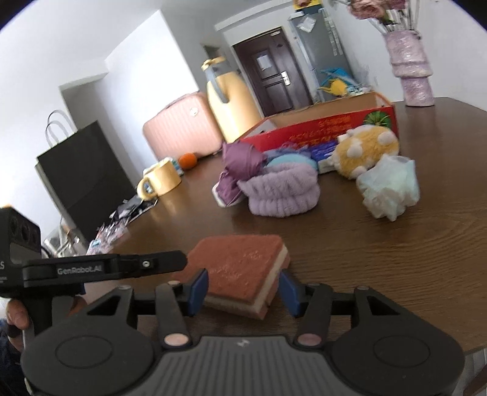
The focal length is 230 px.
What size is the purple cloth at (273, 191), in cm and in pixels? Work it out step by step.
True size ~ 9.2 cm
Endpoints: (248, 197), (317, 183)
Apparent size = sqrt((317 - 248)**2 + (197 - 183)**2) = 70 px
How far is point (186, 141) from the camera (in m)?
0.78
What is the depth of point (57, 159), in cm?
48.9
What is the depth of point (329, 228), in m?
0.23
